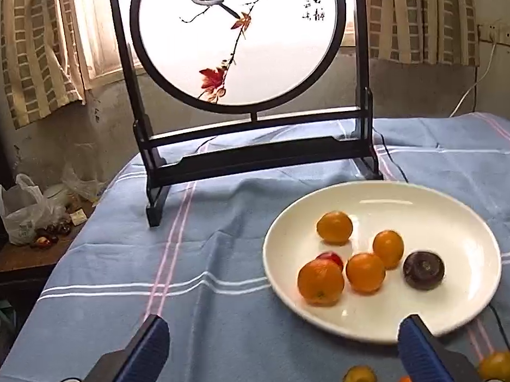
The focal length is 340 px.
### To centre the white plate @ x=434, y=221, which direction would be counterproductive to pan, right or left?
left

### Swinging the camera right or left: which one points it more at the white plate @ x=434, y=221?
right

